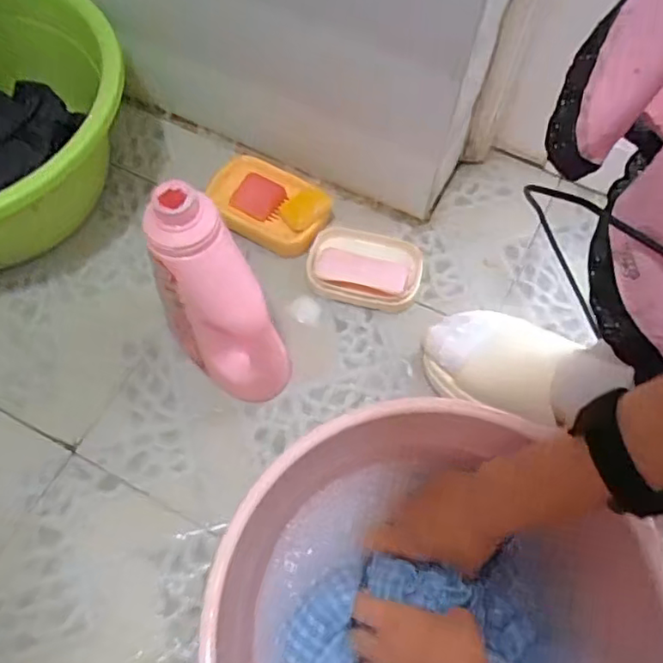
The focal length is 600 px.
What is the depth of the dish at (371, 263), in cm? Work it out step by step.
Opposite edges: (307, 255), (421, 281)
Actual size across the view ≈ 12.4 cm
Size in the image = √((421 − 307)² + (281 − 255)²) = 117 px
Depth = focal length × actual size / size in the image = 600 × 12.4 / 117 = 63.6 cm
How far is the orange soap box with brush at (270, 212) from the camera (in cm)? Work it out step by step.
Opposite edges: (213, 177), (319, 232)
Actual size across the view ≈ 13.4 cm
Size in the image = √((319 − 213)² + (232 − 177)²) = 119 px
Depth = focal length × actual size / size in the image = 600 × 13.4 / 119 = 67.6 cm
